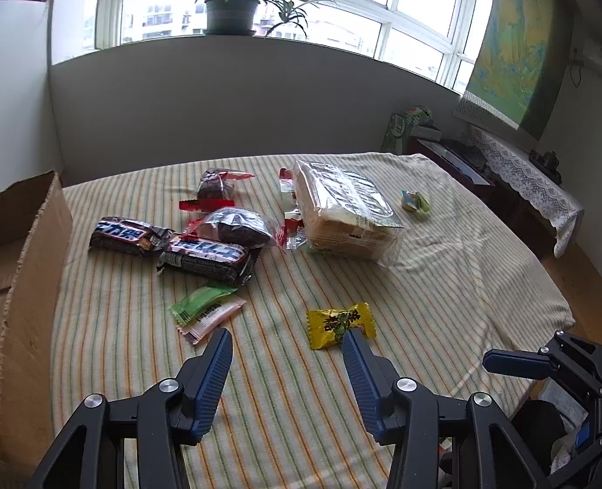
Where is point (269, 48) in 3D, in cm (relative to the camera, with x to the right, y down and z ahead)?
(-7.9, -54.8, 59.5)

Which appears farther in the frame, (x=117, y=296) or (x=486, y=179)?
(x=486, y=179)

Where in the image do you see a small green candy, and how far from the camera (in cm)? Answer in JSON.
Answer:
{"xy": [415, 202], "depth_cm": 32.3}

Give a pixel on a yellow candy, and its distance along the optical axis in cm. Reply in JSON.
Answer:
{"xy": [338, 323], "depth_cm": 17.8}

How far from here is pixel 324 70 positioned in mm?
700

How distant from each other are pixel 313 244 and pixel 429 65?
165.7 cm

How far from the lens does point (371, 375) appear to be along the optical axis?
8.1 centimetres

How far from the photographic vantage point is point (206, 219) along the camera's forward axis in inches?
8.13

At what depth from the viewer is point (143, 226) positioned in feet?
0.67

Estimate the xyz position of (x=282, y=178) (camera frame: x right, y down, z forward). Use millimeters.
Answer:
(-20, -75, 295)

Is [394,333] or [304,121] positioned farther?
[304,121]

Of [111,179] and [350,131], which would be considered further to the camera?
[350,131]

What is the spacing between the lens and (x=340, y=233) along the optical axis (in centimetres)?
20.8

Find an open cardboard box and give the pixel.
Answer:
(1, 289)

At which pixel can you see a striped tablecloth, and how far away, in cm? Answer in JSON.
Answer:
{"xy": [293, 410], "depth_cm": 13.5}

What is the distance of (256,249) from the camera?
21.7 centimetres

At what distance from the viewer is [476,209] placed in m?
0.37

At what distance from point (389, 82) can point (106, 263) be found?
0.99 meters

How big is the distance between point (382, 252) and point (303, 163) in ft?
0.39

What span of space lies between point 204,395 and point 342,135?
952mm

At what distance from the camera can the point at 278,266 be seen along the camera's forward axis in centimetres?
22.1
